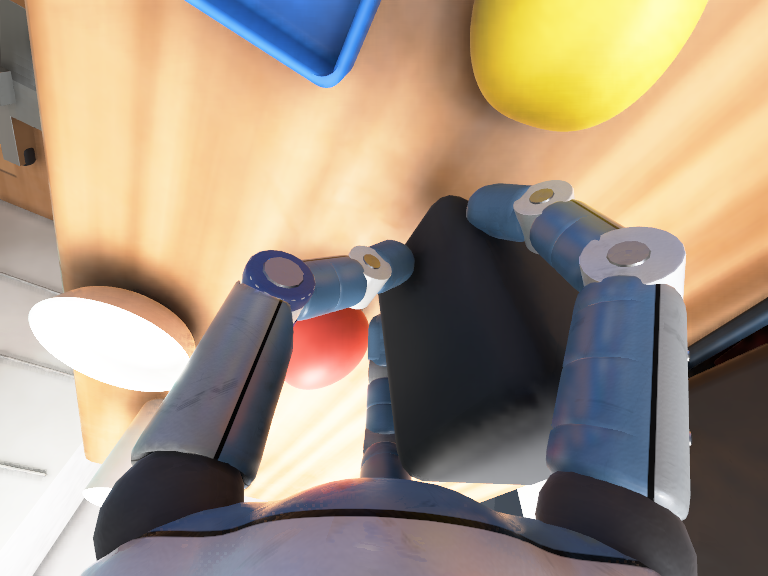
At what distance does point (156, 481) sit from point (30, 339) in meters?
1.242

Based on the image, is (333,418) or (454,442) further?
(333,418)

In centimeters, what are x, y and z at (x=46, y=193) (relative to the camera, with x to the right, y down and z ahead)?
(-110.2, -30.9, 104.5)

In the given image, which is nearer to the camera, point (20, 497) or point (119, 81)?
point (119, 81)

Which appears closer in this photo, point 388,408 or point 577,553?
point 577,553

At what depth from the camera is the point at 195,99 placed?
159 mm

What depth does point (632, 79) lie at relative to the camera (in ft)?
0.322

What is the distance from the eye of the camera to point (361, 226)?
0.200m

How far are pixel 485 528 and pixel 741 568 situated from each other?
0.233 m

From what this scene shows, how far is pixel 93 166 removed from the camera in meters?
0.184

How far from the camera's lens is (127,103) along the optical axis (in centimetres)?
16.1

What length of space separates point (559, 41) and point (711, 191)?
5.96 inches

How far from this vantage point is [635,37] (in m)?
0.089

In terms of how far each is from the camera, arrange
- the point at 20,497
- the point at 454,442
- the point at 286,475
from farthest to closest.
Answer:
the point at 20,497 → the point at 286,475 → the point at 454,442

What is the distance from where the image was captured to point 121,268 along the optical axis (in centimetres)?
23.3

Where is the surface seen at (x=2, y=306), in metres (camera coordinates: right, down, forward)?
(-1.051, 0.051, 0.881)

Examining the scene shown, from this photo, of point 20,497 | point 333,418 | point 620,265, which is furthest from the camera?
point 20,497

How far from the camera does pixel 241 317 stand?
6.8 centimetres

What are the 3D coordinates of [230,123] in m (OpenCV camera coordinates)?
(-0.079, -0.085, 0.165)

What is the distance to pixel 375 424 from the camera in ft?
0.440

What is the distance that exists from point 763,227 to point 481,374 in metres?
0.231

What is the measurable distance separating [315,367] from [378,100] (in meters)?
0.148

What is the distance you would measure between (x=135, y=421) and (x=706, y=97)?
0.499 m
